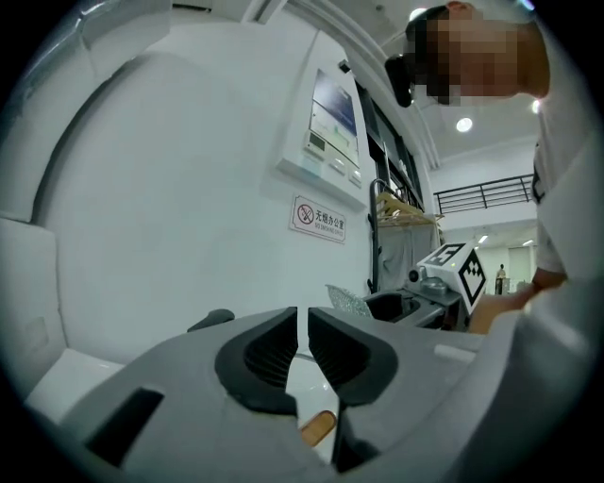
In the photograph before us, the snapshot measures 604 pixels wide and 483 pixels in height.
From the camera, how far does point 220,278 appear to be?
0.944 ft

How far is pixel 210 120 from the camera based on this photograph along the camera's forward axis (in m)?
0.282

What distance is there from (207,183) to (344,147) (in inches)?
22.01

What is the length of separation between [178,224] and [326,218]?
1.414ft

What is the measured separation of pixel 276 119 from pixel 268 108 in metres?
0.050

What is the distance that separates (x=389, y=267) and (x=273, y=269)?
82.3 cm

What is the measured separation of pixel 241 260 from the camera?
32.0 centimetres

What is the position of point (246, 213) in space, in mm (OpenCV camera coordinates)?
(-137, -62, 339)

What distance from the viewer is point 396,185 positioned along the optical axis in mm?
2017

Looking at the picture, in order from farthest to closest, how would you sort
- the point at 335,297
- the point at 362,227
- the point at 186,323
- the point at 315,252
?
the point at 362,227 > the point at 315,252 > the point at 186,323 > the point at 335,297

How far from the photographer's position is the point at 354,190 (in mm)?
549

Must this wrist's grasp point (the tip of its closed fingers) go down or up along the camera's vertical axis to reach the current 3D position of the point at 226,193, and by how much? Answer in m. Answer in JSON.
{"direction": "up", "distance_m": 0.161}

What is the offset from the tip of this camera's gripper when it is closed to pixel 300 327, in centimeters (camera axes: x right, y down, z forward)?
(-1.2, 21.7, 27.9)

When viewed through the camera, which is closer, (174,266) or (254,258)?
(174,266)

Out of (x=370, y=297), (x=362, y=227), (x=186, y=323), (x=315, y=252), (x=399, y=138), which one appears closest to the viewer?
(x=370, y=297)

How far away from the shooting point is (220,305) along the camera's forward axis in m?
0.279

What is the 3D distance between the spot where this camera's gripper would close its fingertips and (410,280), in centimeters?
16.7

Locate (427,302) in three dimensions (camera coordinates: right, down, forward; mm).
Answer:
(152, 77, 130)

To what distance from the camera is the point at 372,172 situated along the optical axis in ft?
2.286

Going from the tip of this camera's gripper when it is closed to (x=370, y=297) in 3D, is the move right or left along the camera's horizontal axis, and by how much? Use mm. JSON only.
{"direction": "right", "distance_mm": 99}

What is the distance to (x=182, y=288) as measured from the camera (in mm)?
238

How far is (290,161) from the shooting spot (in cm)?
37.8

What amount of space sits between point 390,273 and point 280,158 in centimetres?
91.7

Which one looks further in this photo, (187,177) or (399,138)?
(399,138)

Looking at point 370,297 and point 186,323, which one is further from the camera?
point 186,323

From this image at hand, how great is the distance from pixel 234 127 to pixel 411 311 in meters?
0.542

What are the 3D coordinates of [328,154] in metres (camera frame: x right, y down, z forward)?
(0.100, -0.312, 0.478)
